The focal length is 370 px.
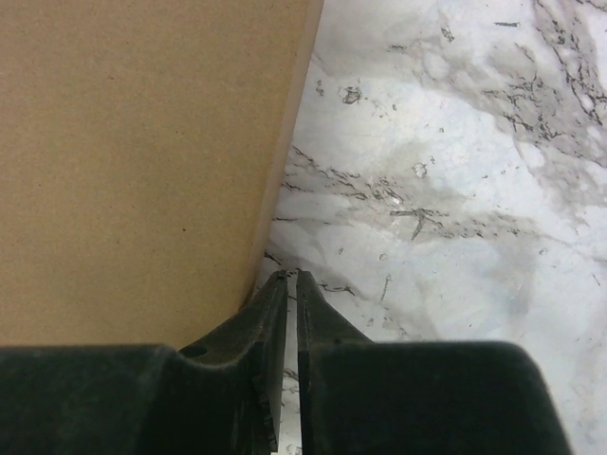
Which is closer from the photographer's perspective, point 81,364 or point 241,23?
point 81,364

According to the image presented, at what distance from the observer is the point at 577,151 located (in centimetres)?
15.2

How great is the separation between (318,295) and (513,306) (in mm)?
106

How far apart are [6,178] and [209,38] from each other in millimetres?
103

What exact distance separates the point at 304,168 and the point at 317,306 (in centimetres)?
7.0

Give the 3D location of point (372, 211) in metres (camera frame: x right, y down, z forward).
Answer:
(0.028, -0.008, 0.158)

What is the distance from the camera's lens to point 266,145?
0.149 meters

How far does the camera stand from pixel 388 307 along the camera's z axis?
16.7cm

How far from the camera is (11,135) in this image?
14.9cm

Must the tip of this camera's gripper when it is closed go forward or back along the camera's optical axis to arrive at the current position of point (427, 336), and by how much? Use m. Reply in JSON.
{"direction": "forward", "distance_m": 0.020}

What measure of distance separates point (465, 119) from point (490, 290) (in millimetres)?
75

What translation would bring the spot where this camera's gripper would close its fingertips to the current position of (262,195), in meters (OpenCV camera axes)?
(-0.012, -0.034, 0.005)

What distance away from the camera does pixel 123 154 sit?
0.150 meters

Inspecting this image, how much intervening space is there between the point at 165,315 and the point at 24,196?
7.7 centimetres

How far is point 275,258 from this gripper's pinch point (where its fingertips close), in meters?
0.017

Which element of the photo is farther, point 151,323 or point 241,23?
point 151,323

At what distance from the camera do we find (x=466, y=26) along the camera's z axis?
14.3 centimetres

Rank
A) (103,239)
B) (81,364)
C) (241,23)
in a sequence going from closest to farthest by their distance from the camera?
(81,364), (241,23), (103,239)

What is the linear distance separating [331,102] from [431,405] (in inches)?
5.37

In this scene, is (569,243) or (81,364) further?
(569,243)

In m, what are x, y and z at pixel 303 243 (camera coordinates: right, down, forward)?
(-0.002, 0.006, 0.161)

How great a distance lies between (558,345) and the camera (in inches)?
6.71

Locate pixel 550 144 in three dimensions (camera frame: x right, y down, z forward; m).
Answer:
(0.101, -0.035, 0.152)

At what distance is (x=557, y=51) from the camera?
14.5 cm

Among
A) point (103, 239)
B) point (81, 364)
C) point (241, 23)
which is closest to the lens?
point (81, 364)

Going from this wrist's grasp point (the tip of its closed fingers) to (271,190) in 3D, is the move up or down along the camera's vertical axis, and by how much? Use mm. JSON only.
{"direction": "up", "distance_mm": 36}

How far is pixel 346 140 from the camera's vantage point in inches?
5.98
